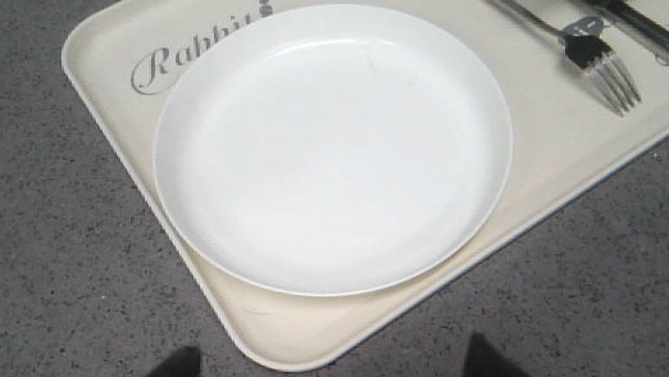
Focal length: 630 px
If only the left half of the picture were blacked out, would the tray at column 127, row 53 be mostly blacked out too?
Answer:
yes
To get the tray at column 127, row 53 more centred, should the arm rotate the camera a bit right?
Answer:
no
